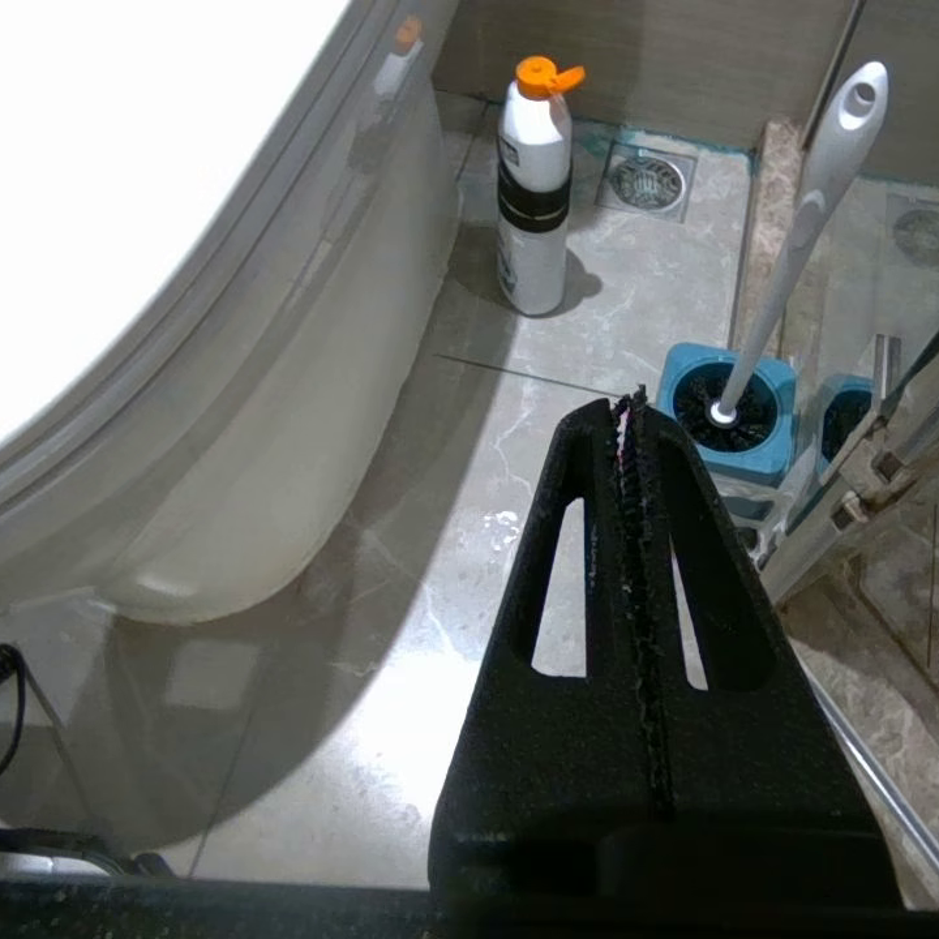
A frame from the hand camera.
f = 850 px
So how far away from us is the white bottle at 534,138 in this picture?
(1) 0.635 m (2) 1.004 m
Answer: (1)
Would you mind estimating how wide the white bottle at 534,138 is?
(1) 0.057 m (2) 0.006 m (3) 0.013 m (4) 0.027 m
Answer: (1)
